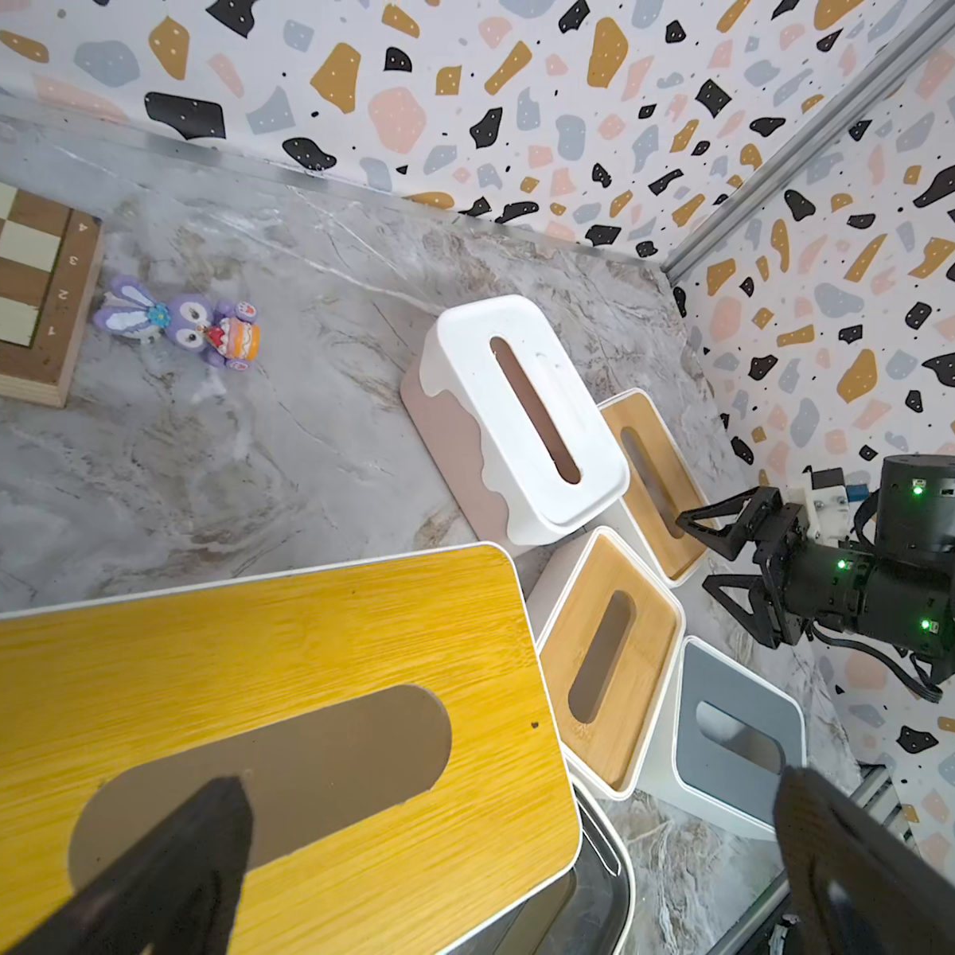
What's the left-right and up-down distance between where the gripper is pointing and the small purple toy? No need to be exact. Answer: Left 209 mm, up 18 mm.
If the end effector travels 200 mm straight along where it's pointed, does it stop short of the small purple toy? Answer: Yes.
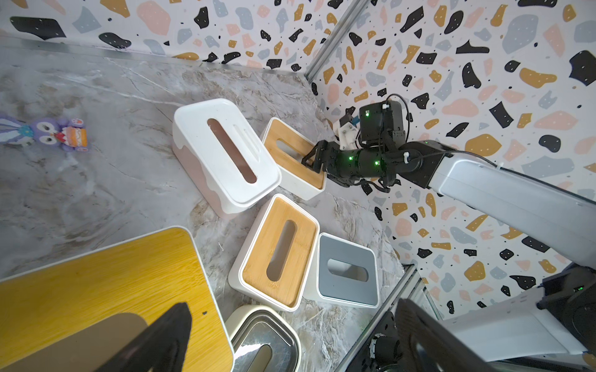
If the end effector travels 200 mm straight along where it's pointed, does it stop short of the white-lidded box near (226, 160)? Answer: Yes.
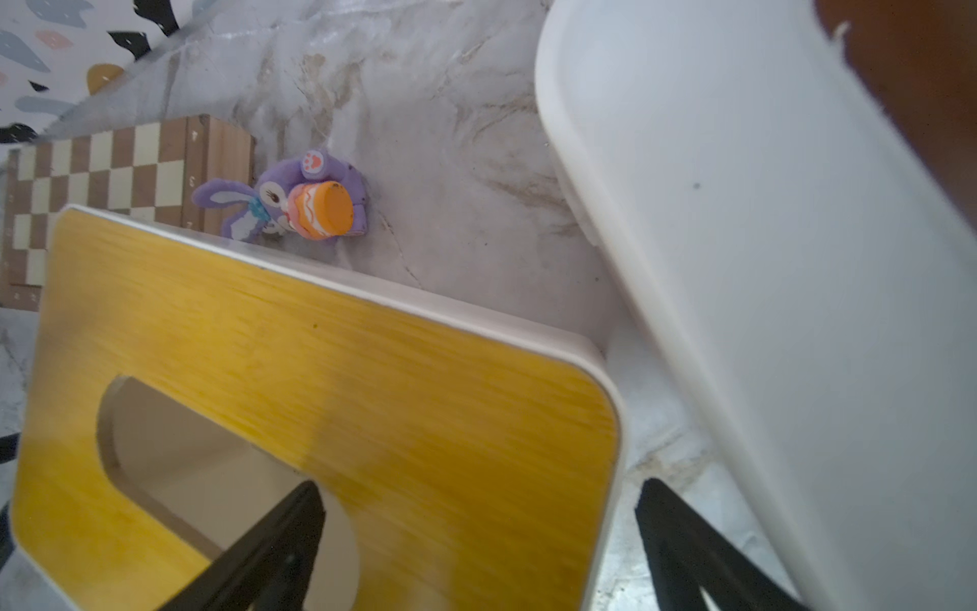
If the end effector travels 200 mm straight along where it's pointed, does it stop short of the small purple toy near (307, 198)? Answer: No.
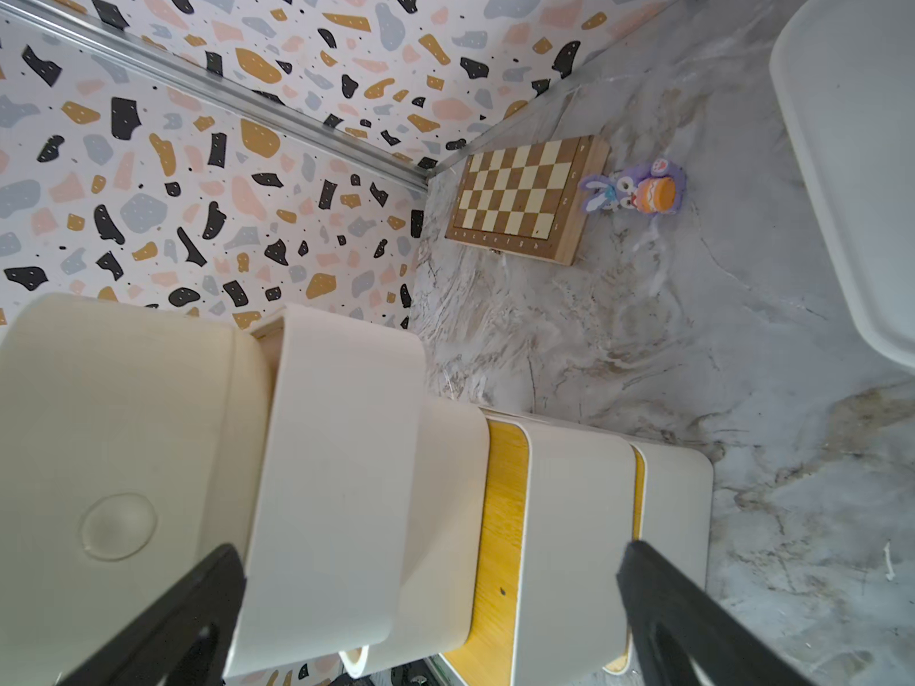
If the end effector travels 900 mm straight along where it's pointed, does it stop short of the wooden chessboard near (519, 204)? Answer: No.
